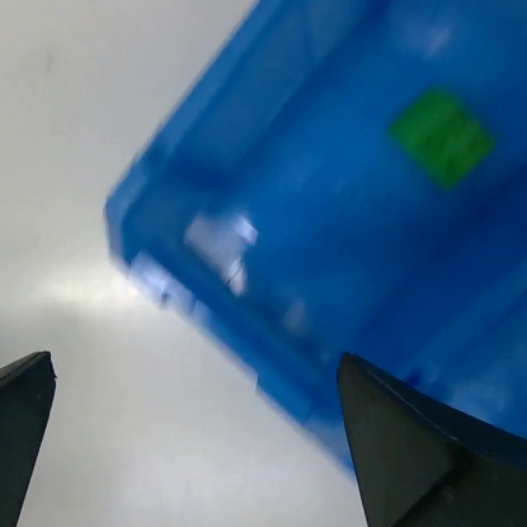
Between the green lego @ (442, 133) and the bin @ (329, 292), how far is it? Answer in a sentence. Answer: The segment joining the bin and the green lego has a length of 0.108 m.
open gripper how much for the green lego? Answer in a sentence. Answer: The green lego is roughly 0.047 m across.
Which lies at the greater depth: the green lego or the bin? Answer in a sentence. Answer: In terms of distance to the camera, between the green lego and the bin the larger belongs to the bin.
